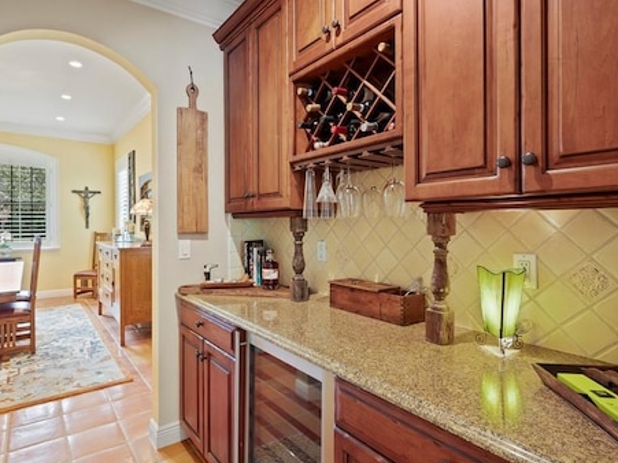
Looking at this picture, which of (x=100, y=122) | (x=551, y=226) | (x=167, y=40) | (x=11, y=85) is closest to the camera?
(x=551, y=226)

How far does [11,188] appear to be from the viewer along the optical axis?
6.11 metres

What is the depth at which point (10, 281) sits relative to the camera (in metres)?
3.57

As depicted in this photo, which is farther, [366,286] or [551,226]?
[366,286]

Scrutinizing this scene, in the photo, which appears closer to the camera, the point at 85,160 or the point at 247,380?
the point at 247,380

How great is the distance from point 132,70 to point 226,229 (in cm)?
111

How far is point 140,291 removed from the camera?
4.04 metres

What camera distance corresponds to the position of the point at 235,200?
2.32m

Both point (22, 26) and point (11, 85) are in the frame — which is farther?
point (11, 85)

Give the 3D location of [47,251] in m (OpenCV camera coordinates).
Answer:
(-4.60, 0.35, 6.26)

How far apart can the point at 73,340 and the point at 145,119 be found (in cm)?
307

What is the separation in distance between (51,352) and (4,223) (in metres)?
3.78

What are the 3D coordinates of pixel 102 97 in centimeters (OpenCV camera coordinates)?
(-275, -176, 479)

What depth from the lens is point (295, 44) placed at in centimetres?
180

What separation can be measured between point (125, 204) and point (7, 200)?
196 centimetres

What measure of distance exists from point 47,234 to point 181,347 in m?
5.70

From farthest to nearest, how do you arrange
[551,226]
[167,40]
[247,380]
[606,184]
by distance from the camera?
[167,40] → [247,380] → [551,226] → [606,184]

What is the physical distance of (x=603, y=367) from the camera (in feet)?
3.40

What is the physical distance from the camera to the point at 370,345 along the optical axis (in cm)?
126

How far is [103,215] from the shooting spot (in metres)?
6.83

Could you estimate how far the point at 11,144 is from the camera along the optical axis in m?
5.93

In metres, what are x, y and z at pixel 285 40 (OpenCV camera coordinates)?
(-0.12, -0.95, 1.86)

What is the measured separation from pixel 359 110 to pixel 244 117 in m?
0.89
